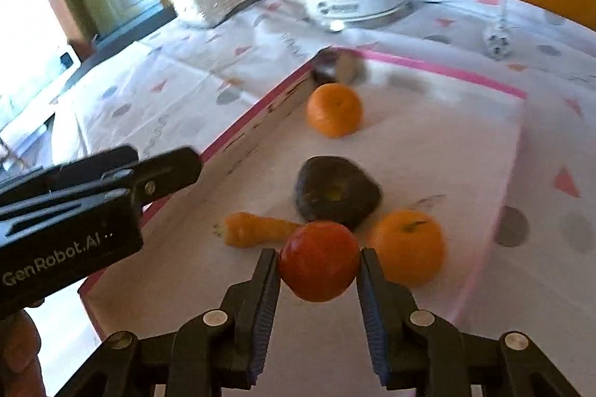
[request] I'd like to know the width of the red tomato. Report lengths in meters.
[reply] Approximately 0.027 metres.
[request] Estimate depth: the red tomato. Report lengths in meters.
[reply] I'd estimate 0.104 metres.
[request] Could you work out the distance between the small carrot @ (257, 228) and the red tomato @ (320, 260), in meters?
[reply] It's about 0.086 metres.
[request] which one is more distant the small carrot or the dark chunk
[reply] Probably the dark chunk.
[request] Say how far the dark chunk @ (336, 67) is from the dark avocado-like fruit @ (336, 192). Report lengths in meters.
[reply] It comes to 0.132 metres.
